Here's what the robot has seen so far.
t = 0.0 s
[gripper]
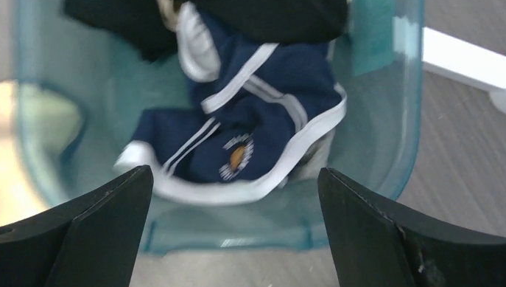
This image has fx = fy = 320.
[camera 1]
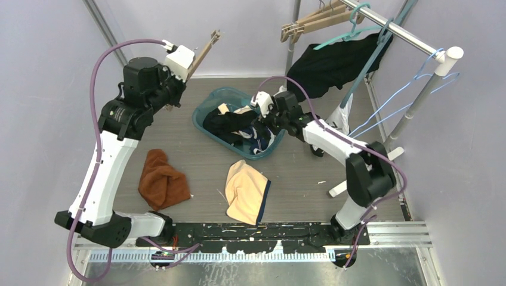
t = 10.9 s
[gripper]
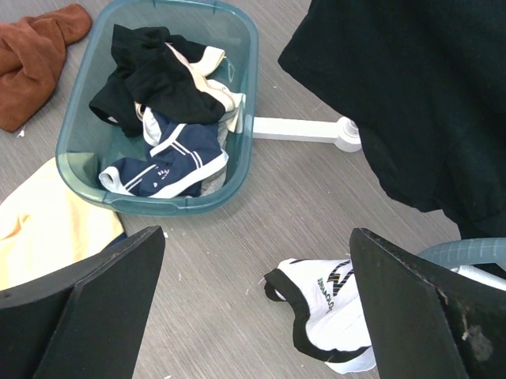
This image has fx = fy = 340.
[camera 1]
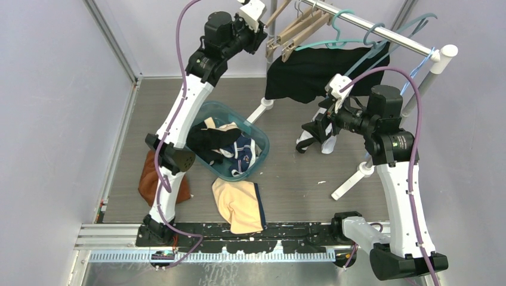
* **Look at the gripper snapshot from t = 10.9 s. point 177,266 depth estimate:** 48.0cm.
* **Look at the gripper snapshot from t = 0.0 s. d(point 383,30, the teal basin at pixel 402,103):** 5.7cm.
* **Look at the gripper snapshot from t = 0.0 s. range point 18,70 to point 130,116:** 9.4cm.
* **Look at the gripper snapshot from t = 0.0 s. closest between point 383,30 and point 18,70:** Point 18,70.
